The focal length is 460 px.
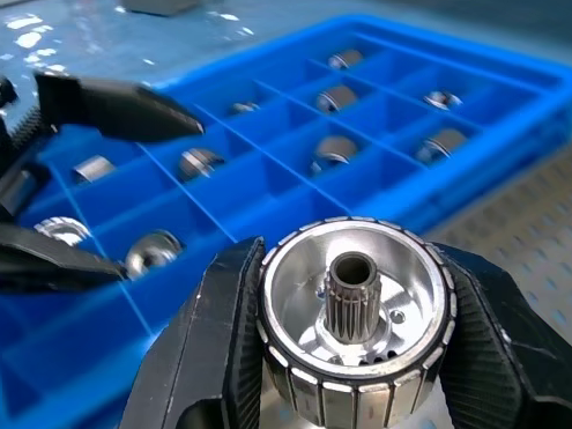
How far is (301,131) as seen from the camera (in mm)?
302

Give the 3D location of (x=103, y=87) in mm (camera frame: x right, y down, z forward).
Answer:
(-77, -54, 191)

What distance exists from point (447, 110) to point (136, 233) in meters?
0.213

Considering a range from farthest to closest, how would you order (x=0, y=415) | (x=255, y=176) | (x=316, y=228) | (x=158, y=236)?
1. (x=255, y=176)
2. (x=158, y=236)
3. (x=0, y=415)
4. (x=316, y=228)

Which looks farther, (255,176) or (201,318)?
(255,176)

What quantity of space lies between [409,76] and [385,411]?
30.3 centimetres

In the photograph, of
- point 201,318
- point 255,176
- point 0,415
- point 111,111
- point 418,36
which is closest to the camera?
point 201,318

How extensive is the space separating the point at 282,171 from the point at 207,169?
0.164ft

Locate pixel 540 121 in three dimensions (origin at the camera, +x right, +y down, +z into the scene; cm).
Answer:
(14.4, -5.3, 25.4)

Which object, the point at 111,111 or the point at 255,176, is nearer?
the point at 111,111

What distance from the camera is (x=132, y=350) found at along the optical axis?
0.166 m

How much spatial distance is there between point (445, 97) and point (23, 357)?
0.982ft

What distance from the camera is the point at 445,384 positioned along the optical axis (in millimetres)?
88

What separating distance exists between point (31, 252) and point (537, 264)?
239 millimetres

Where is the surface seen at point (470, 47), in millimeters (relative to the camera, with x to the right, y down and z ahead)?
(134, -121, 325)

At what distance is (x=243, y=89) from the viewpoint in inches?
14.83

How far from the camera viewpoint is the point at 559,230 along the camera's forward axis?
0.260 m

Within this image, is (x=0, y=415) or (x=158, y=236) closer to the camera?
(x=0, y=415)

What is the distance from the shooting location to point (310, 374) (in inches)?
2.96

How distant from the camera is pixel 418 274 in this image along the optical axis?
3.37 inches

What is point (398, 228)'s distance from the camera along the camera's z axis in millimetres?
92

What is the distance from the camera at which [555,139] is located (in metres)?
0.276

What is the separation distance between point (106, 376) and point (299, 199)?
5.36 inches
